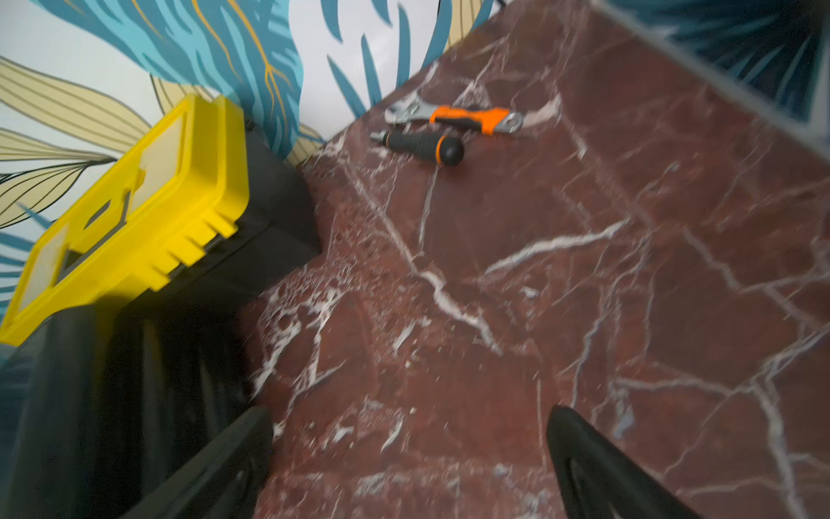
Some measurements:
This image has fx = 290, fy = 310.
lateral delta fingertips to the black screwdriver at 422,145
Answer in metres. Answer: right: 0.016
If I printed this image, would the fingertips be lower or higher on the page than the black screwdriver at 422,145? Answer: Lower.
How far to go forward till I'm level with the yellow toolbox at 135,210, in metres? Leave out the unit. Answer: 0.214
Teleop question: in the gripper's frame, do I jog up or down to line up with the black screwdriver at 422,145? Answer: up
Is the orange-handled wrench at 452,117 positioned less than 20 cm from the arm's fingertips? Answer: No.
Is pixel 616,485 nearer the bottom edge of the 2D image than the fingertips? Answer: Yes.
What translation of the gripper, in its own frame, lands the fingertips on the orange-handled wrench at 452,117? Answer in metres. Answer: right: 0.054, up: 0.069 and forward: 0.341
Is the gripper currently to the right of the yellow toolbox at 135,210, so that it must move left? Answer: Yes.
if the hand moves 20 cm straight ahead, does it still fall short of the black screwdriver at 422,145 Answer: Yes.
